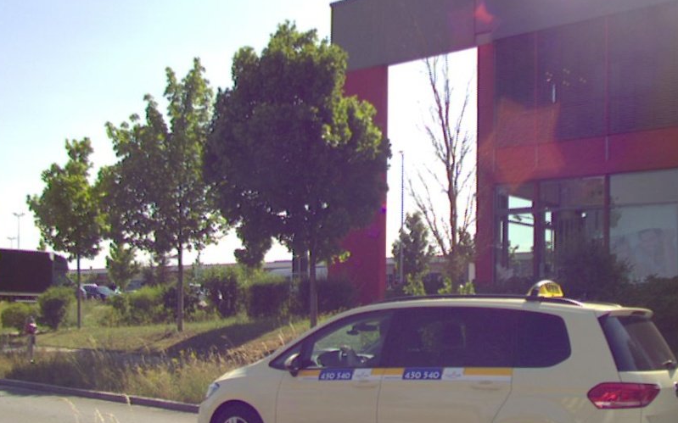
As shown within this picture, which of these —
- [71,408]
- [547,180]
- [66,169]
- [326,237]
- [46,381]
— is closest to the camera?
[71,408]

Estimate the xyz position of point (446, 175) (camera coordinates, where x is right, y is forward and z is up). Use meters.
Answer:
(1.49, 11.83, 0.47)

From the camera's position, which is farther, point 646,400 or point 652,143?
point 652,143

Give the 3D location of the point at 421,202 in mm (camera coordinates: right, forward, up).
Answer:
(1129, 11724, 116)

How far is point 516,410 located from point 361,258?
24.2m

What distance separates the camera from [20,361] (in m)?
16.8

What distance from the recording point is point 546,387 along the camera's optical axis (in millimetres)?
5874

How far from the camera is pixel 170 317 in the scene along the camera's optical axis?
31.2m

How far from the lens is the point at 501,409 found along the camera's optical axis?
601 centimetres

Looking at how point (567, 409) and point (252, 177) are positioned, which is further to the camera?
point (252, 177)

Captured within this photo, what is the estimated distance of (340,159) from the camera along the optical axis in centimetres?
2109

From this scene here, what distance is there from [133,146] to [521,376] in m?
21.2

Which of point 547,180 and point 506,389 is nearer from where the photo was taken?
point 506,389

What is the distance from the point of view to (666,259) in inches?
942

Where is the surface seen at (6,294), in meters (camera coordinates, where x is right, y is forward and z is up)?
(-18.23, 45.93, -4.44)

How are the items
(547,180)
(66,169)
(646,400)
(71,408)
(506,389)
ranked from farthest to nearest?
1. (66,169)
2. (547,180)
3. (71,408)
4. (506,389)
5. (646,400)

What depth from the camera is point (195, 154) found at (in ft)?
81.0

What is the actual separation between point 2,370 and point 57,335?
46.2 feet

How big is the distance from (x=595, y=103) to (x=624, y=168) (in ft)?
7.02

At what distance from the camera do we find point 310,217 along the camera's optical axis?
854 inches

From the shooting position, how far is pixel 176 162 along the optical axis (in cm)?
2465

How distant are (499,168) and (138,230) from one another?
11.3 m

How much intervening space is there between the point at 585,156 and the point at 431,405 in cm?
2022
